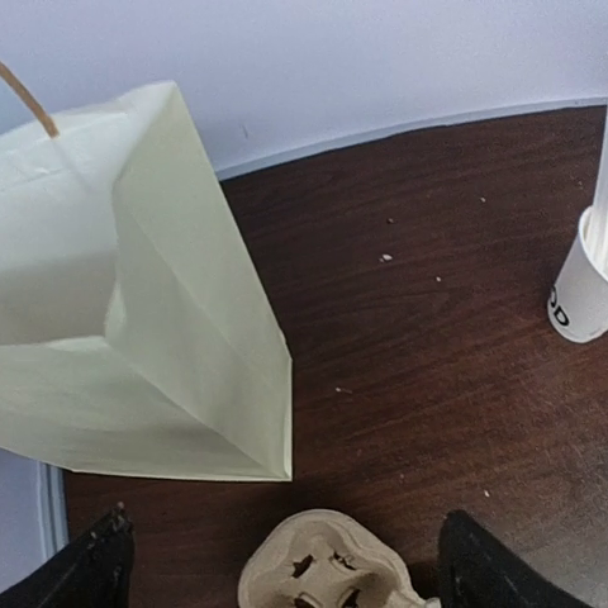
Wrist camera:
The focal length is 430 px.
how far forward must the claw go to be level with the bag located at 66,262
0.165m.
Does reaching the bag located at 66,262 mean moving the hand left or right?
Left.
